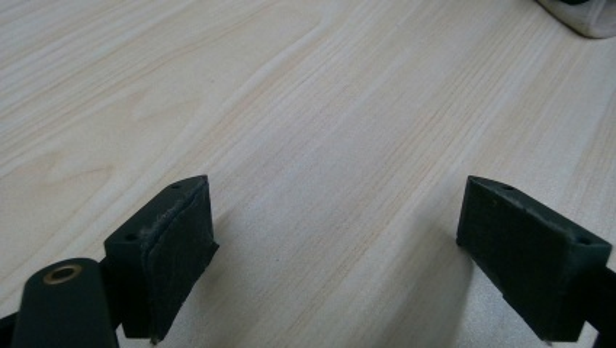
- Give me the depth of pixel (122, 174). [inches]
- Estimated at 4.6 in.
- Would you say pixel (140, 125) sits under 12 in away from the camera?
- yes
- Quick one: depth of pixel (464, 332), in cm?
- 9.2 cm, roughly.
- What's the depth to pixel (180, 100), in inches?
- Roughly 5.2 in.
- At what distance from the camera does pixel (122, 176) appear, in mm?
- It's about 116 mm away.
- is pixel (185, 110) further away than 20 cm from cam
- no
